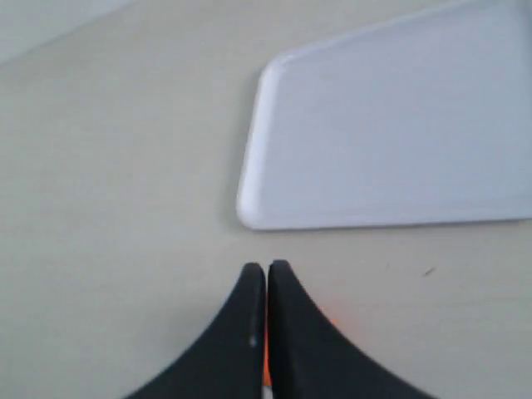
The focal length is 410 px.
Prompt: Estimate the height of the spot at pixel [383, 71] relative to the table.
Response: approximately 0.000 metres

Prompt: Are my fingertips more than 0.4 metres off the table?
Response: nope

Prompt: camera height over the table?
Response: approximately 0.295 metres

